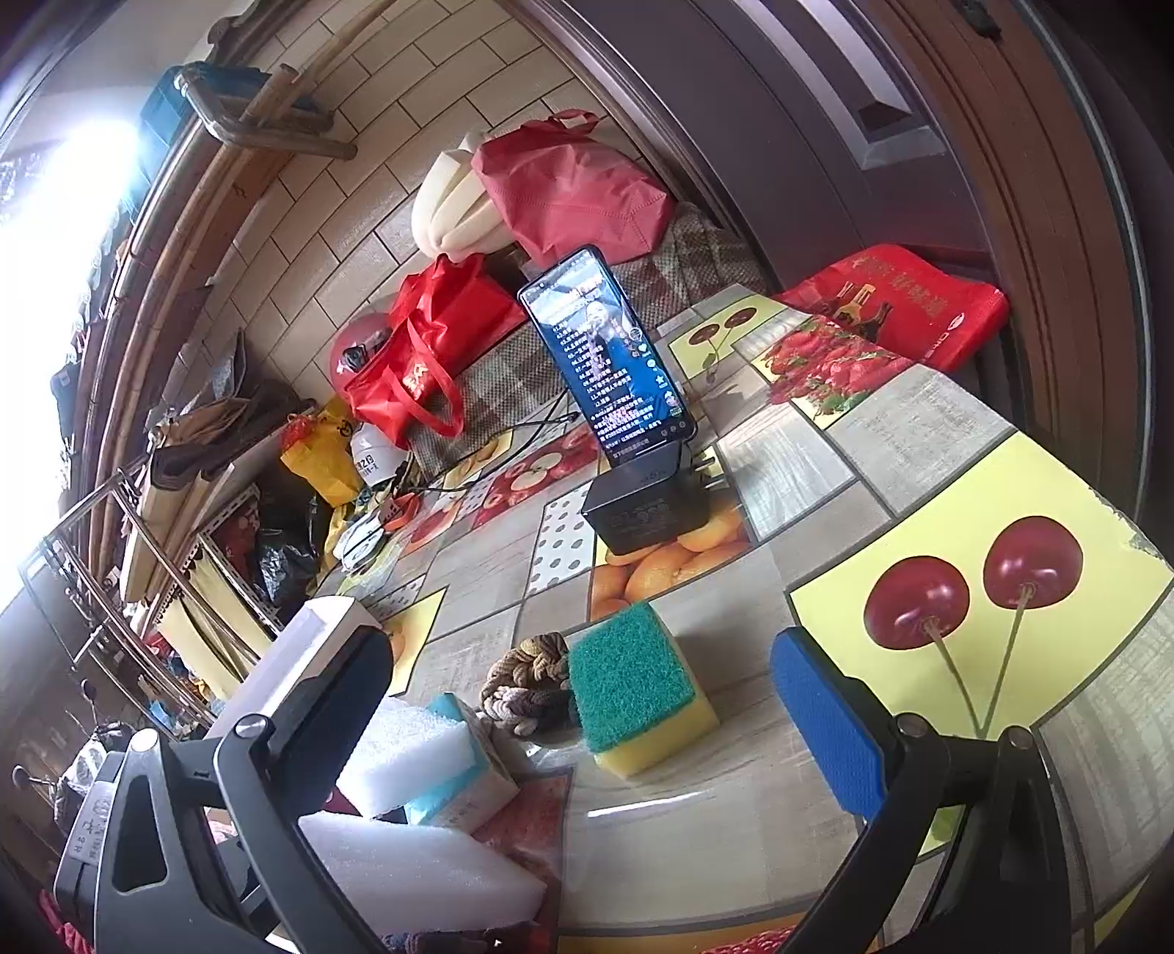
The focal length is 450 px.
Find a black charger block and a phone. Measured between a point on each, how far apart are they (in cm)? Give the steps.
Black charger block: pixel (654, 498), depth ≈ 24.5 cm
Phone: pixel (621, 385), depth ≈ 32.1 cm
Gap across the image ≈ 8.2 cm
Depth gap = 32.1 - 24.5 = 7.6 cm
Straight-line distance = √(gap across the image² + depth gap²) = √(8.2² + 7.6²) = 11.2 cm
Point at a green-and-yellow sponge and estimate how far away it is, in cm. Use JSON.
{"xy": [642, 704], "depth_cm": 14.1}
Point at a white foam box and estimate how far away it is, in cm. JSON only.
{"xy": [462, 803], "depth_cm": 15.3}
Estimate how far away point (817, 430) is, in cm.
23.1
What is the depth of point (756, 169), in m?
0.53
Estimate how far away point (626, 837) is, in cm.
12.5
